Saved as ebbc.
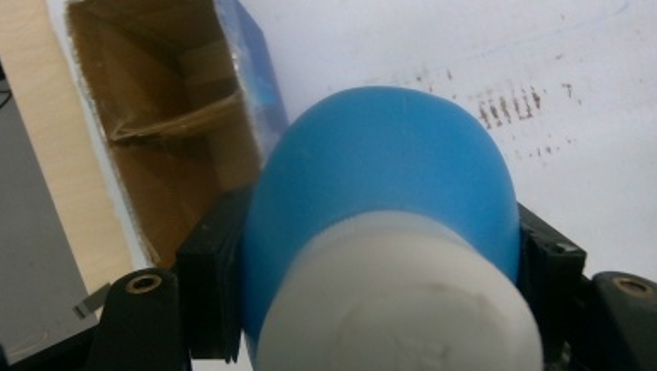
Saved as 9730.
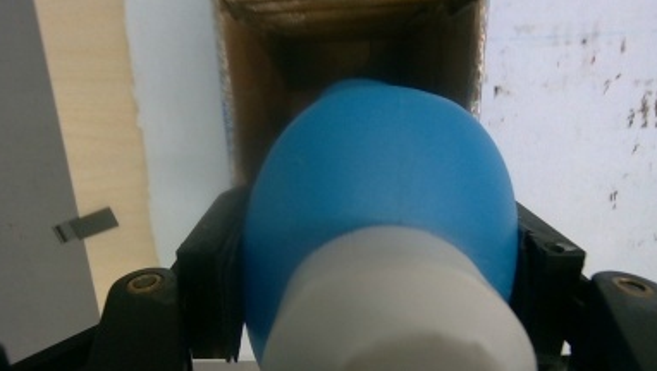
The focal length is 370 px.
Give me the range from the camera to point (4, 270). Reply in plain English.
It's about 42.5 in away.
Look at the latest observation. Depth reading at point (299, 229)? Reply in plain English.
Around 2.9 in.
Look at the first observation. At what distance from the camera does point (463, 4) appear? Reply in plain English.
15.1 in.
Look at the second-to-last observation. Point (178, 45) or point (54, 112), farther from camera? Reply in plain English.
Probably point (54, 112).
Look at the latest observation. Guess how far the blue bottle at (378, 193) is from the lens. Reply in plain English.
That's 2.9 in.
